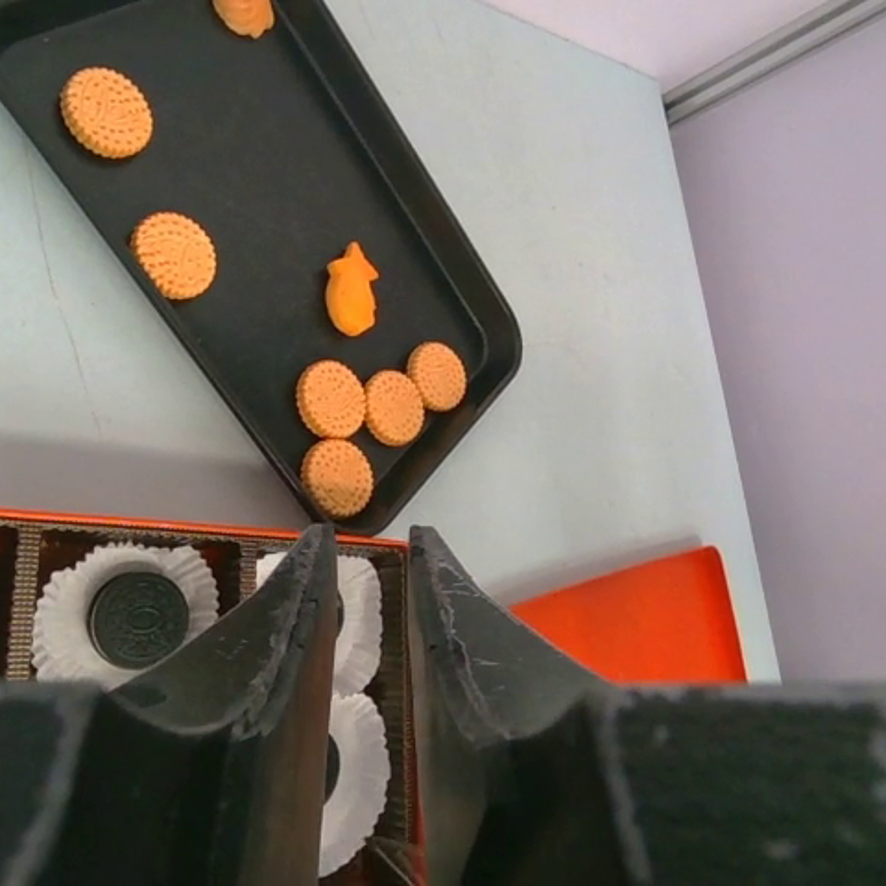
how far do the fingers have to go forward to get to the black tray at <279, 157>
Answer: About 14.9 inches, forward only.
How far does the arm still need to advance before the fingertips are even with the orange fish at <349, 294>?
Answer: 12.3 inches or so.
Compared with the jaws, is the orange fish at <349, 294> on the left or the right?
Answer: I'd say left.
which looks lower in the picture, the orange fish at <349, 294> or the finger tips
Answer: The finger tips are lower in the picture.
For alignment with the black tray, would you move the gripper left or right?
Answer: Pretty sure it's left.
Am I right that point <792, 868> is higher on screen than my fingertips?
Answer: No.
